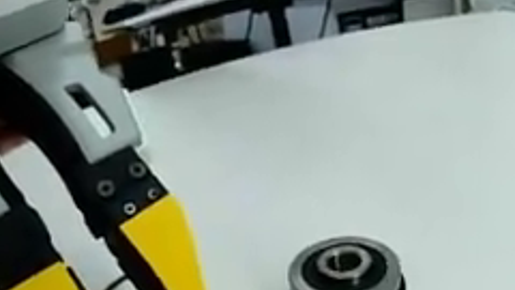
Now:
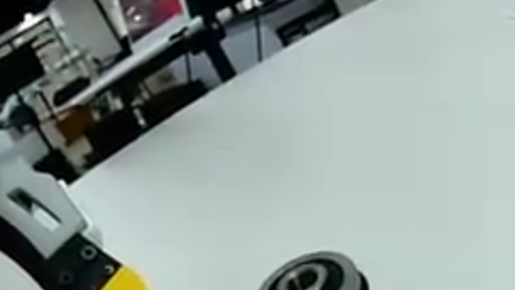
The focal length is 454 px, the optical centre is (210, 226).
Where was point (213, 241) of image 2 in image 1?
[245, 196]
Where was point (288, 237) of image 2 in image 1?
[326, 214]
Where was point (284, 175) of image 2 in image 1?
[330, 152]
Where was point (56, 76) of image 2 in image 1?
out of view
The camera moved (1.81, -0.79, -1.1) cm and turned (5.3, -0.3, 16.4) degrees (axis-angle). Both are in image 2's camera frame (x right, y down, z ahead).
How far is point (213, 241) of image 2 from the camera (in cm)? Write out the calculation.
Match in image 1: (245, 196)
Lens distortion: small
Corrected for the turn = (245, 196) rotated by (-5.3, 0.3, -16.4) degrees = (243, 228)
Shift in x = 243 - 213 = 30 px
Pixels from centre = 243 - 210 = 33 px
Depth = (focal length · move right - pixels from centre · move ahead) / shift = (454 · 1.81 - 33 · (-1.1)) / 30 = (821.74 - (-36.3)) / 30 = 858.04 / 30 = 28.6 cm
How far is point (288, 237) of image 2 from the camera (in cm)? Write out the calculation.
Match in image 1: (326, 214)
Lens distortion: small
Corrected for the turn = (326, 214) rotated by (-5.3, 0.3, -16.4) degrees = (326, 223)
Shift in x = 326 - 288 = 38 px
Pixels from centre = 326 - 210 = 116 px
Depth = (focal length · move right - pixels from centre · move ahead) / shift = (454 · 1.81 - 116 · (-1.1)) / 38 = (821.74 - (-127.6)) / 38 = 949.34 / 38 = 25.0 cm
